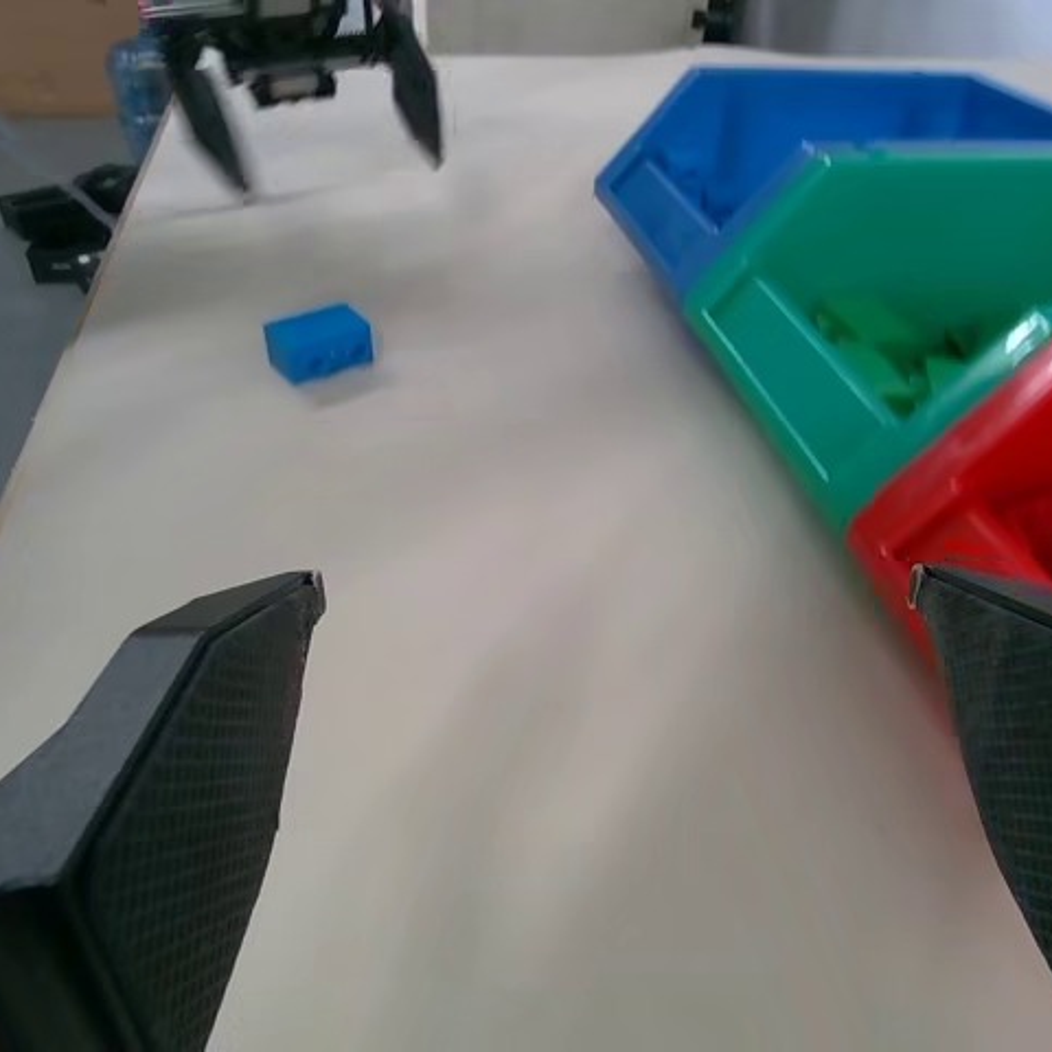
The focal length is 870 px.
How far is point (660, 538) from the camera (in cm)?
23.2
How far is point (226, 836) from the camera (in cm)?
7.3
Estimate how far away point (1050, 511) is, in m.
0.18
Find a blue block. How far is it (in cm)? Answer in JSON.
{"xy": [314, 345], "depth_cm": 28.4}
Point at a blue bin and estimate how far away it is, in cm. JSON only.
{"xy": [722, 141], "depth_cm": 36.8}
